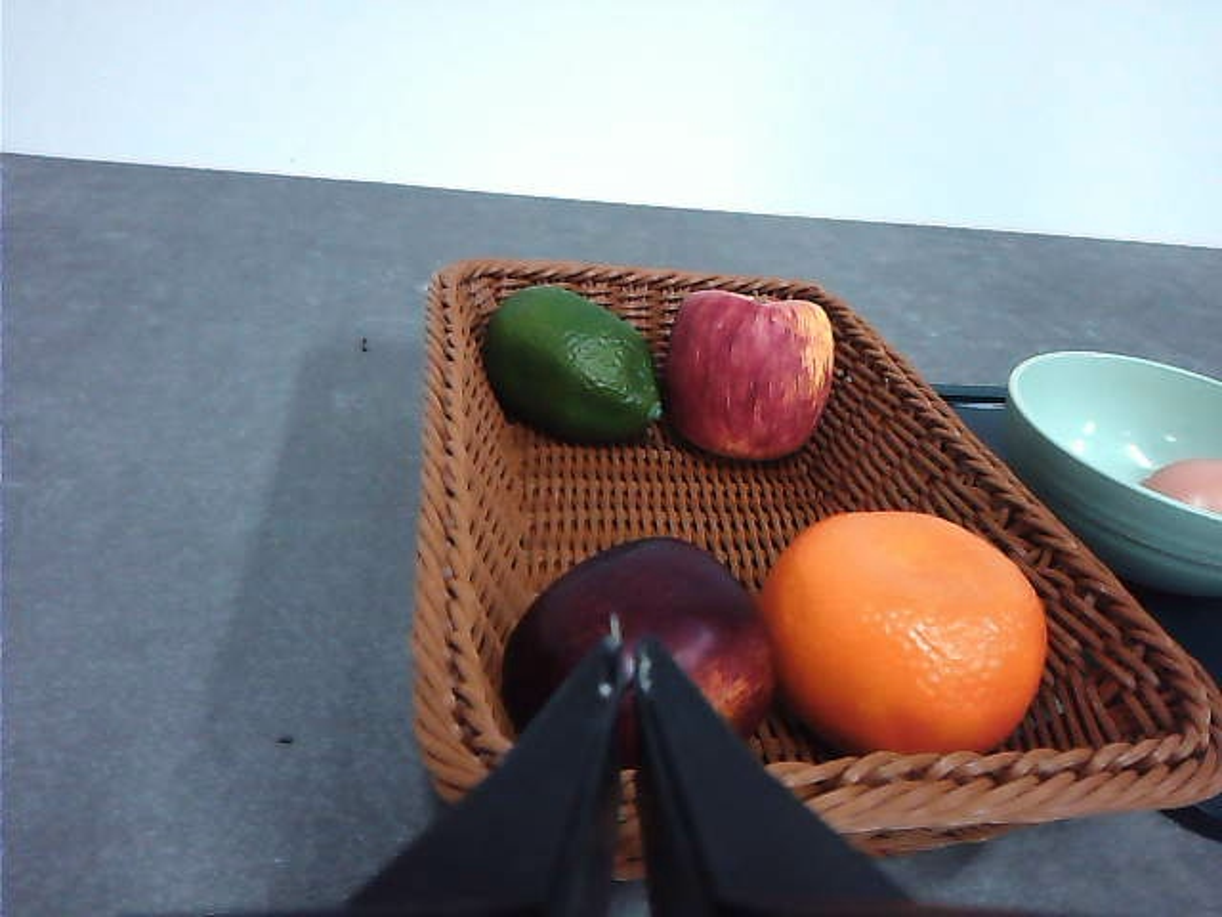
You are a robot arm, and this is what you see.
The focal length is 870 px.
Prompt: What translation vector, in centimetres, points from the camera to the apple? Axes: x right, y down, z forward.
Response: (4.5, -3.3, 33.9)

Prompt: Provide the 3D position vector of the egg in the camera's frame, axes x right, y down, z forward, in centimetres.
Response: (23.2, 1.1, 36.5)

